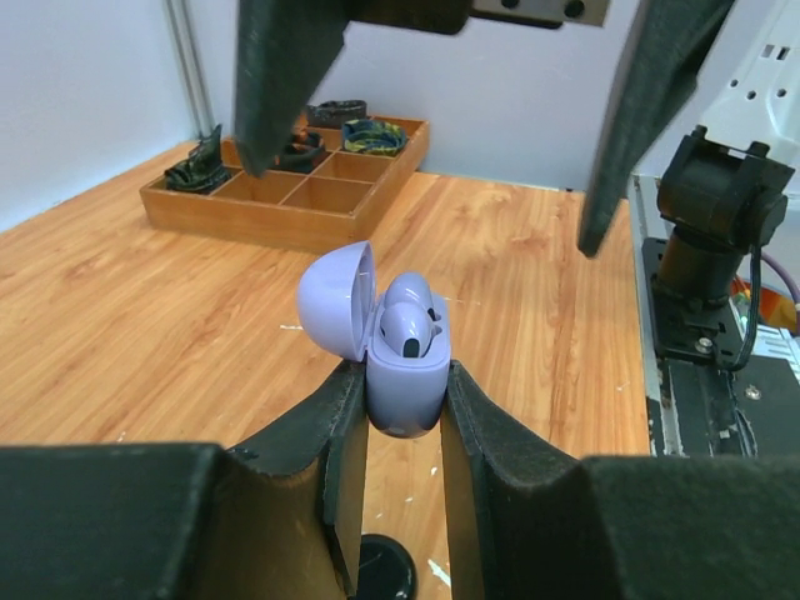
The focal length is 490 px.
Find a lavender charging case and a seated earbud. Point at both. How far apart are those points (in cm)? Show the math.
Lavender charging case: at (340, 311), depth ≈ 11.0 cm
Seated earbud: at (406, 325), depth ≈ 11.6 cm
Offset in the image plane ≈ 1.5 cm
Depth offset = 11.6 − 11.0 = 0.6 cm
Total distance = √(offset in the image plane² + depth offset²) = √(1.5² + 0.6²) = 1.6 cm
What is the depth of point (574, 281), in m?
0.50
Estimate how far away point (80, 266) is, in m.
0.51
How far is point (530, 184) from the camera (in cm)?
78.1
